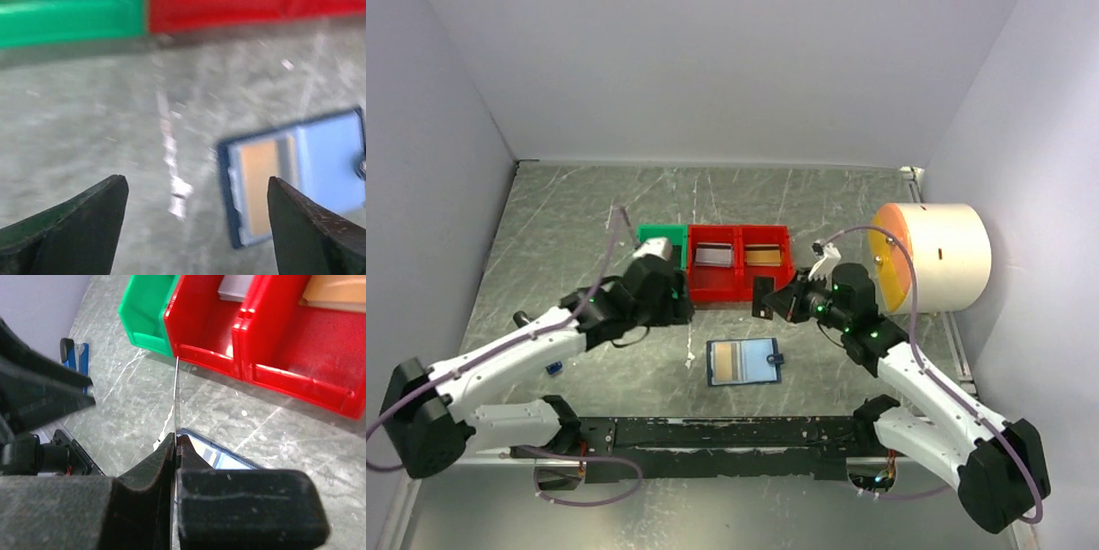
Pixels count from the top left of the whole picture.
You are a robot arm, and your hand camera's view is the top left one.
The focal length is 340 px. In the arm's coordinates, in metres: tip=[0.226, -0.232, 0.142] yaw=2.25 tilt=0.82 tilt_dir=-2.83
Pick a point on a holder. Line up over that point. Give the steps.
Holder: pixel (300, 176)
Going straight down, the gripper lands at: (156, 148)
Gap right in the image ≈ 0.135 m
Gap up in the image ≈ -0.032 m
Image right, in the arm's axes = (cos(yaw), sin(yaw)) = (cos(2.25), sin(2.25)) = (-0.628, 0.778)
Image up, in the arm's axes = (-sin(yaw), cos(yaw)) = (-0.778, -0.628)
Move = gap right · image right + gap up · image up = 0.135 · (-0.628, 0.778) + (-0.032) · (-0.778, -0.628) = (-0.060, 0.125) m
Target = tip + move = (0.226, -0.232) + (-0.060, 0.125) = (0.166, -0.107) m
Distance to move = √((-0.060)² + 0.125²) = 0.139 m
Lined up to begin with (within 0.02 m)? 0.139 ≥ 0.02, so no
